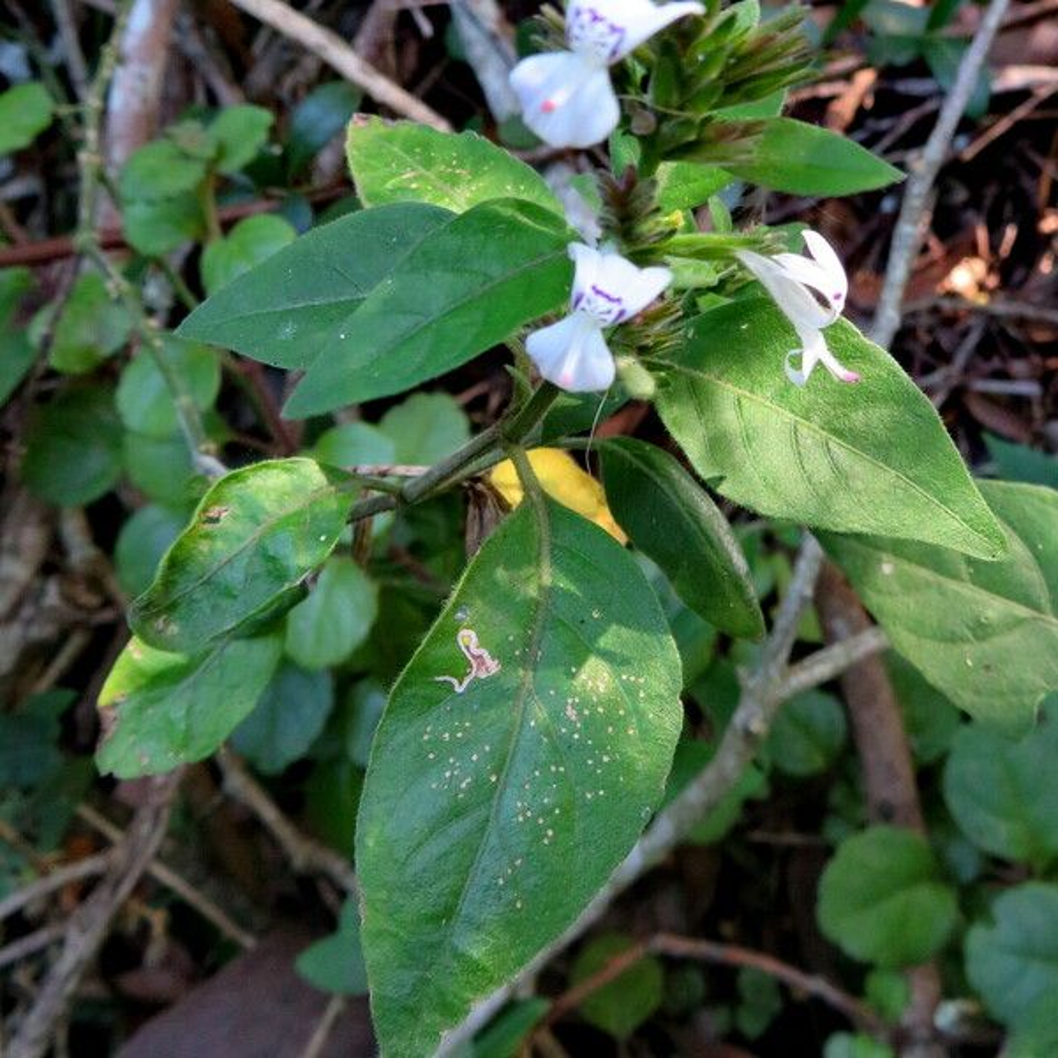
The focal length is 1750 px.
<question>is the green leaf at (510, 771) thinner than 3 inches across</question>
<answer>Yes</answer>
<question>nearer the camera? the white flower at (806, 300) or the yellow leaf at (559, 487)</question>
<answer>The white flower</answer>
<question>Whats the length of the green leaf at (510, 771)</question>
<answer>2.9 inches</answer>
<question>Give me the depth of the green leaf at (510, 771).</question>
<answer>9.2 inches</answer>
